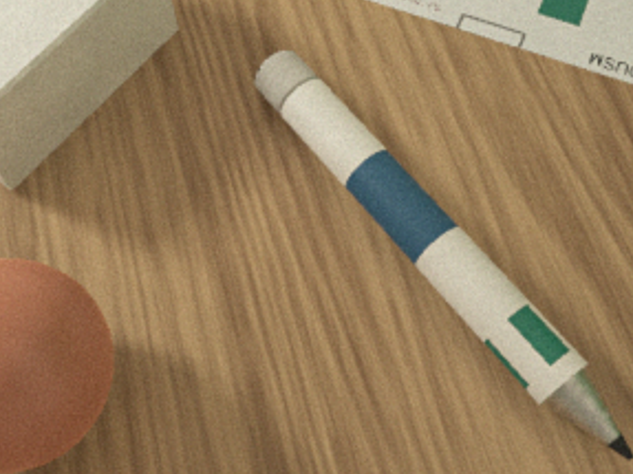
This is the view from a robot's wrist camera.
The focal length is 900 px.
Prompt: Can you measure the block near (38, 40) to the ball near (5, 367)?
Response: 3.0 inches

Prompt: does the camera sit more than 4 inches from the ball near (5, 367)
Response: yes

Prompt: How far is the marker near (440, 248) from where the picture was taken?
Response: 7.7 inches

